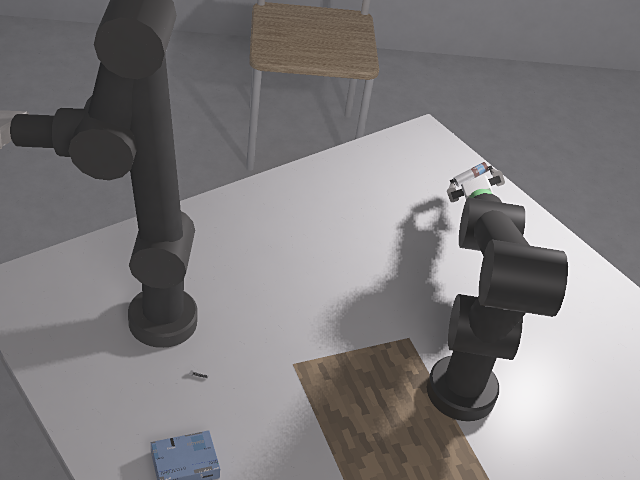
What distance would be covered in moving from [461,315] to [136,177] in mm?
526

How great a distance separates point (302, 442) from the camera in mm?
1447

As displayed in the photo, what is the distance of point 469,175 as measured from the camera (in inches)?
71.57

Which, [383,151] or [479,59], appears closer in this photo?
[383,151]

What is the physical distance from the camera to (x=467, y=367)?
145.8 cm

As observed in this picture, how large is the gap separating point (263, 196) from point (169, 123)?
23.08 inches

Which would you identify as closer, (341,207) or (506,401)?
(506,401)

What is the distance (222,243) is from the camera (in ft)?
5.748

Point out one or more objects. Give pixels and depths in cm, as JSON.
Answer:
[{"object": "box", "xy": [186, 458], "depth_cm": 137.1}]

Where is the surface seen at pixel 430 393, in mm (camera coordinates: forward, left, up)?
(1526, -183, -255)

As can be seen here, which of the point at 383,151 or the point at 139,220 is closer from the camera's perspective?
the point at 139,220

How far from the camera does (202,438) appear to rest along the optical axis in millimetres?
1399

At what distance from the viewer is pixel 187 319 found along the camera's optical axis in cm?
155.8

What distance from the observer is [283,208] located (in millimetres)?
1845

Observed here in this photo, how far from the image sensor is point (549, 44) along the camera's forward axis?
4098mm

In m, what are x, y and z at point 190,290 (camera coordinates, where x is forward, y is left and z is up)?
(1.655, 0.233, -0.091)

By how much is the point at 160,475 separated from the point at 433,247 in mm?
732

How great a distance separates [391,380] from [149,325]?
0.417m
